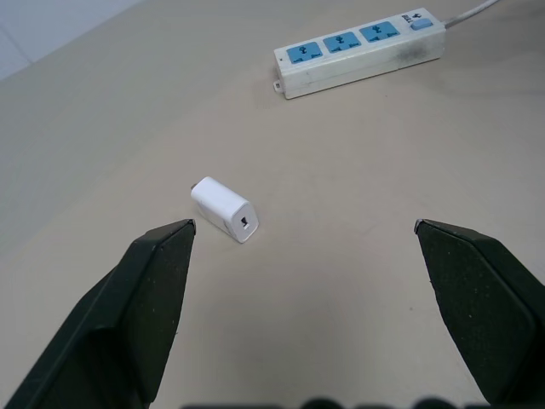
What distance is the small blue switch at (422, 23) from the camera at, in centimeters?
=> I'd estimate 33.3 centimeters.
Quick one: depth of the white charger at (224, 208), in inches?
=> It's 9.6 inches away.
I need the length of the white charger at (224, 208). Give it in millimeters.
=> 59 millimeters, roughly.
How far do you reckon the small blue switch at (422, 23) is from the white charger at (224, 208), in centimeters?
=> The distance is about 27.7 centimeters.
